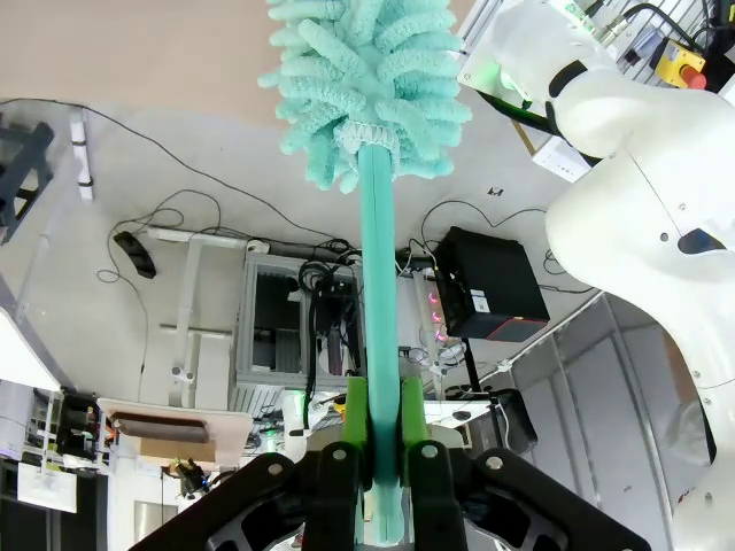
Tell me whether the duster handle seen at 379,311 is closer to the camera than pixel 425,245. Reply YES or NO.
YES
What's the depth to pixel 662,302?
1.1 ft
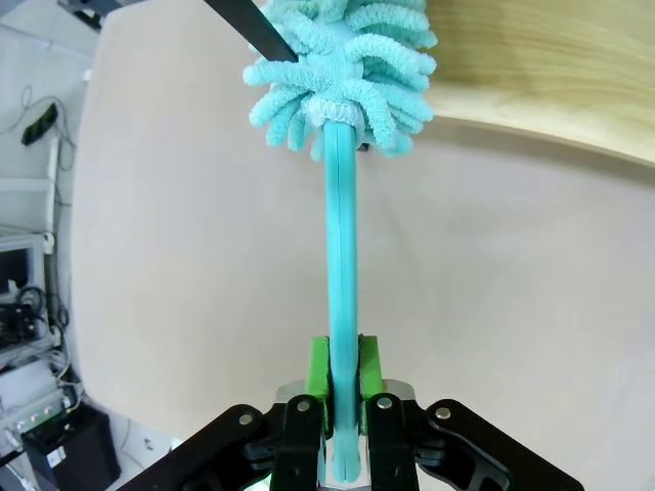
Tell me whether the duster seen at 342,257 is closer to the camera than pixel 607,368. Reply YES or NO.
YES
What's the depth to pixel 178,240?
1.3 ft
